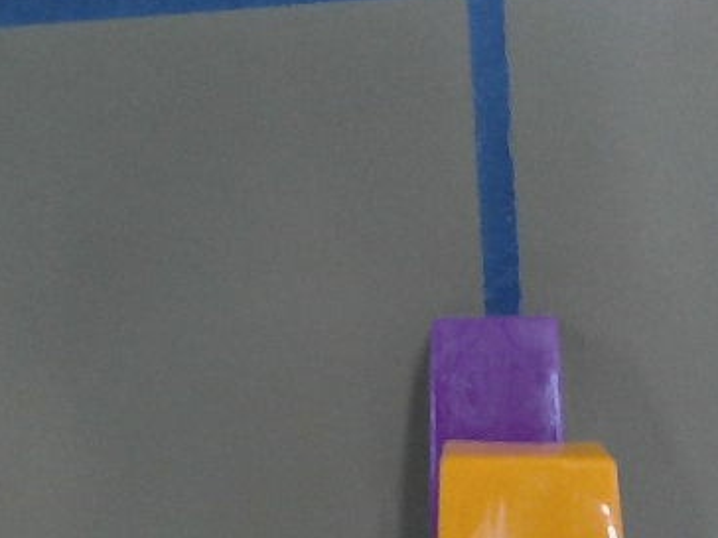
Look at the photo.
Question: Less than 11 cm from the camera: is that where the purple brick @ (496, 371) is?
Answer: No.

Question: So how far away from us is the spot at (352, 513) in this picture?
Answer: Roughly 24.4 cm.

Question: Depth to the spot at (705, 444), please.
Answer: Roughly 22.9 cm.

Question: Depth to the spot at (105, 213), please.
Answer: Roughly 25.8 cm.

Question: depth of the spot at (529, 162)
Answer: Roughly 23.8 cm.

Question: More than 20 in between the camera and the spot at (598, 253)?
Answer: No.

